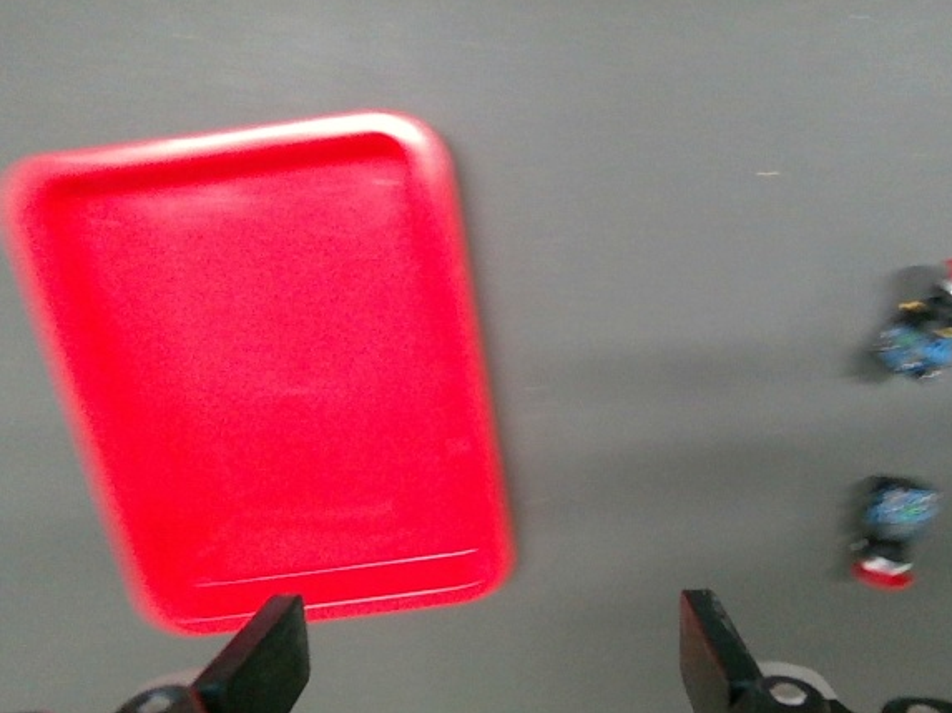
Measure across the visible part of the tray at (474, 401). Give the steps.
True size ≈ 27.4 cm
Opposite edges: (70, 408), (481, 341)
Size in the image = √((481 - 70)² + (408 - 341)²) = 416 px
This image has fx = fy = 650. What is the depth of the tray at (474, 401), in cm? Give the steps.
Depth = focal length × true size / size in the image = 650 × 27.4 / 416 = 42.8 cm
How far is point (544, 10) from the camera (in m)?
0.389
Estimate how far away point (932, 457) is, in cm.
48.0
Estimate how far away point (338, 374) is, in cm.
44.6
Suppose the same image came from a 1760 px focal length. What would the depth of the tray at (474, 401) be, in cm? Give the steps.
Depth = focal length × true size / size in the image = 1760 × 27.4 / 416 = 115.9 cm
